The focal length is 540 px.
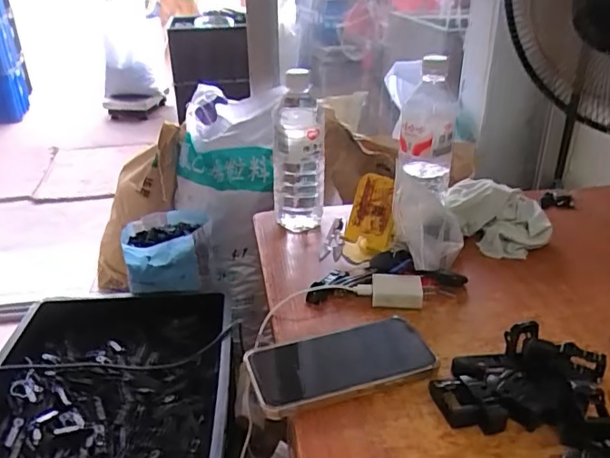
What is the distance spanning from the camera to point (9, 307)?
5.166ft

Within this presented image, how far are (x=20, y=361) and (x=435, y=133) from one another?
84.8 centimetres

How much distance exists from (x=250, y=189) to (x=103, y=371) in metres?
0.529

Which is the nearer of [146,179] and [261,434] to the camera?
[261,434]

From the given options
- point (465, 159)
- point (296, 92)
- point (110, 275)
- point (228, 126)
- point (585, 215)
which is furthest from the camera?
point (110, 275)

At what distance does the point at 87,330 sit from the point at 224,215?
15.23 inches

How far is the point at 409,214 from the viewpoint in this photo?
672mm

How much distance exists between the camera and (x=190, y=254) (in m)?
1.126

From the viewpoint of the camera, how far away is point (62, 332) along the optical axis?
3.594 feet

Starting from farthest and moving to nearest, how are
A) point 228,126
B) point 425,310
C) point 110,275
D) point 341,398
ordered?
point 110,275
point 228,126
point 425,310
point 341,398

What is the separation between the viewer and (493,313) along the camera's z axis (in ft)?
1.912

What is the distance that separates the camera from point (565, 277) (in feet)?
2.077

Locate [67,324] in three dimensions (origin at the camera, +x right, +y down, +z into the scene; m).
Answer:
(-0.497, 0.200, 1.111)

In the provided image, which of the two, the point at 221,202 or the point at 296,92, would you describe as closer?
the point at 296,92

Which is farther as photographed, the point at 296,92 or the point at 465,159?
the point at 465,159

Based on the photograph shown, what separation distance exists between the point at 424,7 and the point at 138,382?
1.985m

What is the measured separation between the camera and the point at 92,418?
876mm

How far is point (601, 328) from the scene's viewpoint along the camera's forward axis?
21.45 inches

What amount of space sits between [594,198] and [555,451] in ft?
1.731

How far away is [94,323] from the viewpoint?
1.118 m

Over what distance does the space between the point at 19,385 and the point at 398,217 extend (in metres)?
0.745

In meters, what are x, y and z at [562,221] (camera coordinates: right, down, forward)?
(0.355, -0.011, 0.756)

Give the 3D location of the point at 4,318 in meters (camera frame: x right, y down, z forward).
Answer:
(-0.882, 0.263, 1.555)
